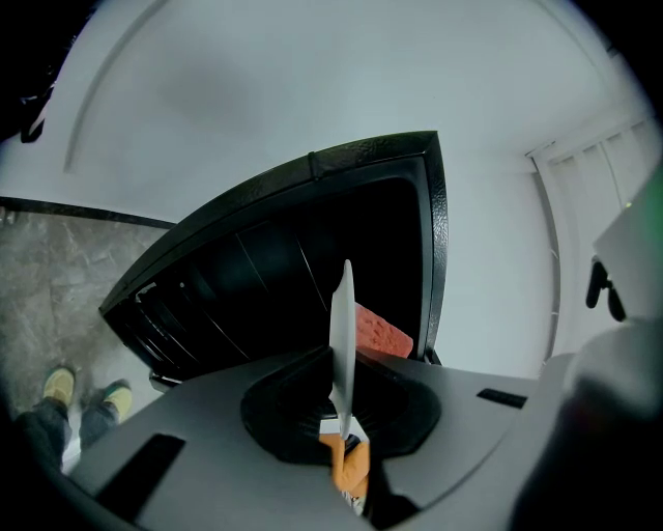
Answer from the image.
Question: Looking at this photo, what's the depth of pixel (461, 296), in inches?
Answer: 32.0 in.

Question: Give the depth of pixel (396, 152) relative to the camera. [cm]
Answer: 9.9 cm.

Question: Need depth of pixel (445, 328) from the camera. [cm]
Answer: 82.0 cm.

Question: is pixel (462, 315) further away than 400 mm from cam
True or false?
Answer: True.

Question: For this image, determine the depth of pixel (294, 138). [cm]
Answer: 44.5 cm.

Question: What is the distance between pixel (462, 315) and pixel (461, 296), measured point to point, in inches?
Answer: 5.2 in.

